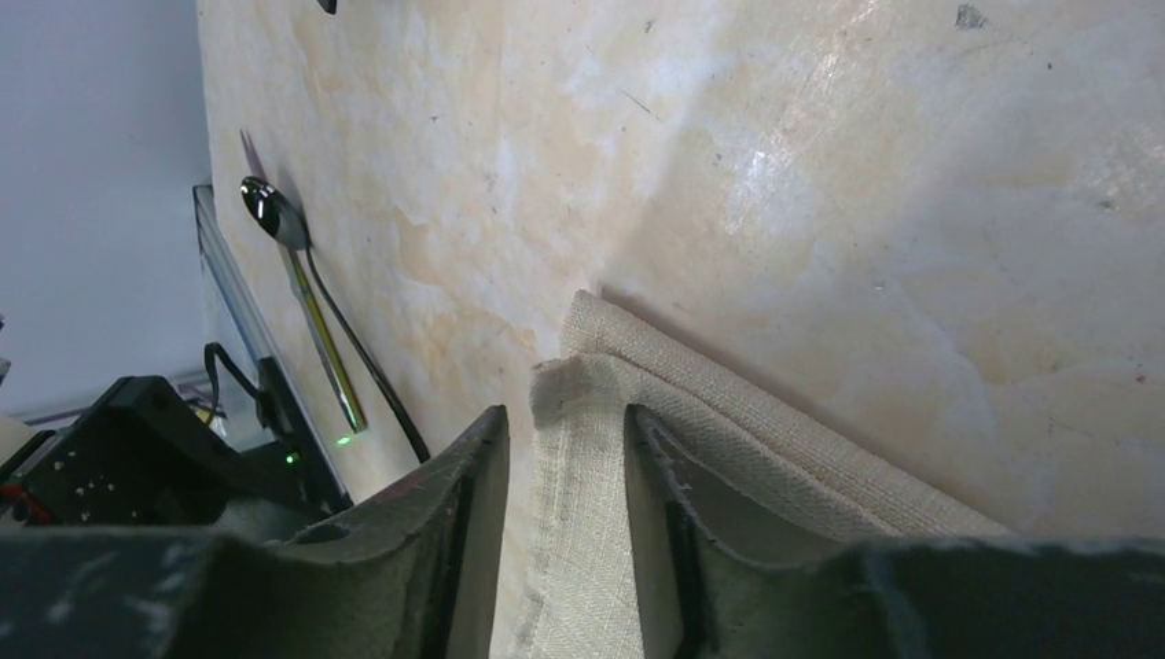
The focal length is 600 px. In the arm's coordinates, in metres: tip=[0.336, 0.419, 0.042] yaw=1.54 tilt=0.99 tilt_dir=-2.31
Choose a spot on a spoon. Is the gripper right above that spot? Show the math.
Spoon: pixel (282, 227)
Going straight down, the gripper lands at: (610, 399)
Offset right in the picture ≈ -0.264 m
Offset up in the picture ≈ 0.021 m
Picture right, in the arm's axes = (cos(yaw), sin(yaw)) = (cos(1.54), sin(1.54)) = (0.031, 1.000)
Picture up, in the arm's axes = (-sin(yaw), cos(yaw)) = (-1.000, 0.031)
Move = offset right * picture right + offset up * picture up = -0.264 * (0.031, 1.000) + 0.021 * (-1.000, 0.031) = (-0.029, -0.263) m
Target = tip + move = (0.336, 0.419) + (-0.029, -0.263) = (0.307, 0.156) m
Distance to move = sqrt((-0.029)^2 + (-0.263)^2) = 0.265 m
Lined up (within 0.02 m)? 0.265 >= 0.02, so no
